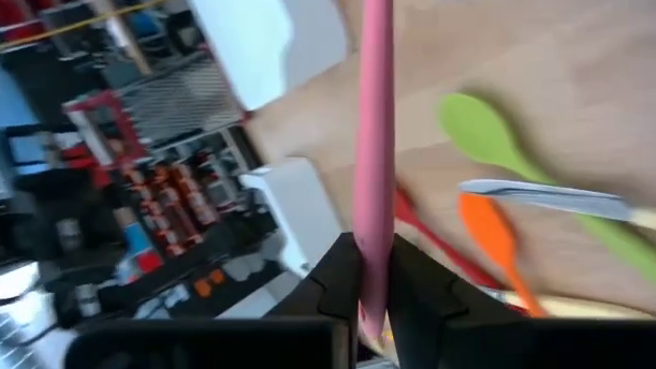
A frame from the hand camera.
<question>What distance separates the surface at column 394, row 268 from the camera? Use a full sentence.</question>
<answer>Looking through the camera, the surface at column 394, row 268 is about 0.083 m away.</answer>
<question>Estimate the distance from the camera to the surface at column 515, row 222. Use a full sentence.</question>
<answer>Measured from the camera, the surface at column 515, row 222 is 0.273 m away.</answer>
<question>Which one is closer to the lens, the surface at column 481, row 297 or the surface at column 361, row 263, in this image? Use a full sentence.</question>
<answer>Weighing the surface at column 481, row 297 against the surface at column 361, row 263 for camera distance, the nearer is the surface at column 481, row 297.</answer>
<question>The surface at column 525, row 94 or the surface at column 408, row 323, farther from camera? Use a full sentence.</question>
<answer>Of the surface at column 525, row 94 and the surface at column 408, row 323, the one with the larger depth is the surface at column 525, row 94.</answer>
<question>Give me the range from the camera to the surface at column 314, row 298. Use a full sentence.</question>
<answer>The distance between the lens and the surface at column 314, row 298 is 0.064 m.</answer>
